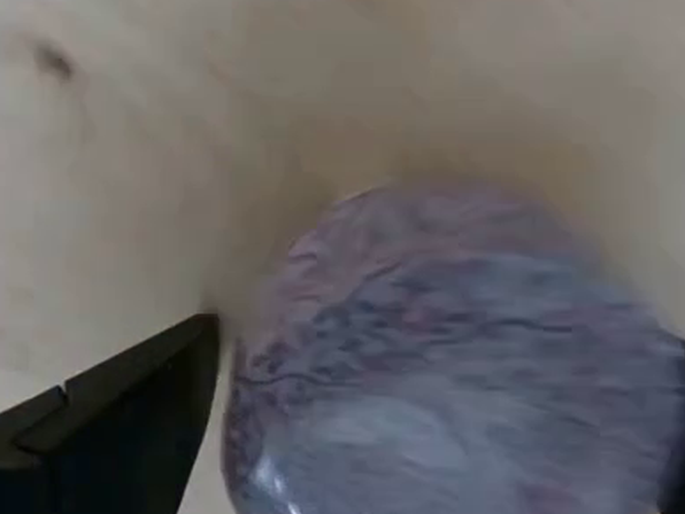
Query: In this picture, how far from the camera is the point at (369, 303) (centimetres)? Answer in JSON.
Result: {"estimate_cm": 7.4}
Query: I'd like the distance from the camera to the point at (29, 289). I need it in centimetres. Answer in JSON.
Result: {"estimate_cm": 10.4}
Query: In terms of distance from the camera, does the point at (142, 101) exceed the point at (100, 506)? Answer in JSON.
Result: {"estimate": true}
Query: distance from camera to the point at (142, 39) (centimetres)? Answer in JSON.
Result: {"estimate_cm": 8.7}
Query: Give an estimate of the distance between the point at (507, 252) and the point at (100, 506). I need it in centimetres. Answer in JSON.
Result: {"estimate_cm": 5.9}
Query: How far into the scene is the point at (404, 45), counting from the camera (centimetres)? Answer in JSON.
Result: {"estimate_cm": 8.9}
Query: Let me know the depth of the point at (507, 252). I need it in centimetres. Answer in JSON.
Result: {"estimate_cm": 7.4}
